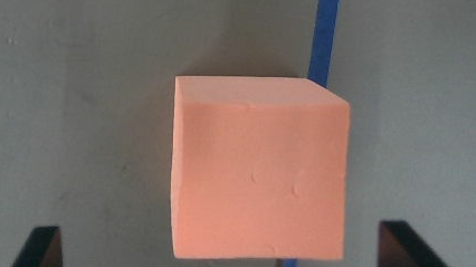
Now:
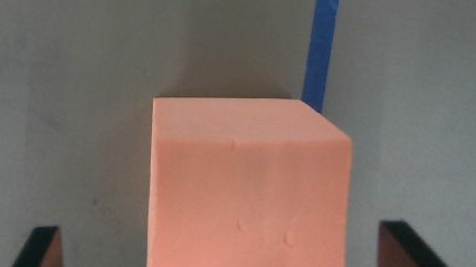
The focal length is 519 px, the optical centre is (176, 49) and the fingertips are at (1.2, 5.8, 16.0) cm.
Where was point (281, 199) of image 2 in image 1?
[289, 155]
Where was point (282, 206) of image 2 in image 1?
[290, 161]
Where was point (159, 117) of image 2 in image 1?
[182, 88]
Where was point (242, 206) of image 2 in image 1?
[256, 161]
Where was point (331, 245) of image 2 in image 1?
[332, 196]
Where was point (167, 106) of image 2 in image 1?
[188, 82]
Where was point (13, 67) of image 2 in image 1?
[53, 48]
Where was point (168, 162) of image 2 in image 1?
[191, 121]
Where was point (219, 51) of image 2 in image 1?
[234, 35]
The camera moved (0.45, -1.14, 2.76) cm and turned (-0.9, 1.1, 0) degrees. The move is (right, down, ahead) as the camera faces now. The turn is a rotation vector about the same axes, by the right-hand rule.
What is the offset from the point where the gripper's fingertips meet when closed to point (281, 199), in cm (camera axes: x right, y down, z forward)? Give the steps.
In image 1: (289, 155)
Lens distortion: small
Without the rotation = (289, 155) rotated by (0.9, -1.1, 0) degrees = (278, 146)
Shift in y = 146 - 199 = -53 px
Pixels from centre = 146 - 49 = 97 px
Depth = (focal length * move down - pixels from centre * move ahead) / shift = (519 * (-1.14) - 97 * 2.76) / (-53) = (-591.66 - 267.72) / (-53) = -859.38 / (-53) = 16.2 cm
Right of the camera = (x - centre x) * depth / focal length = (281 - 176) * 16.2 / 519 = 3.3 cm
Down from the camera = (y - centre y) * depth / focal length = (199 - 49) * 16.2 / 519 = 4.7 cm
From the fingertips = (right, down, depth) - fingertips = (3.3, 4.7, 16.2) - (1.2, 5.8, 16.0) = (2.1, -1.1, 0.2) cm
Is that point where the fingertips would close? maybe
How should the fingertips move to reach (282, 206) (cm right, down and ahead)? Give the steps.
In image 1: (290, 161)
Lens distortion: small
Without the rotation = (290, 161) rotated by (0.9, -1.1, 0) degrees = (279, 152)
Shift in y = 152 - 206 = -54 px
Pixels from centre = 152 - 49 = 103 px
Depth = (focal length * move down - pixels from centre * move ahead) / shift = (519 * (-1.14) - 103 * 2.76) / (-54) = (-591.66 - 284.28) / (-54) = -875.94 / (-54) = 16.2 cm
Right of the camera = (x - centre x) * depth / focal length = (282 - 176) * 16.2 / 519 = 3.3 cm
Down from the camera = (y - centre y) * depth / focal length = (206 - 49) * 16.2 / 519 = 4.9 cm
From the fingertips = (right, down, depth) - fingertips = (3.3, 4.9, 16.2) - (1.2, 5.8, 16.0) = (2.1, -0.9, 0.2) cm
Is that point where the fingertips would close? maybe
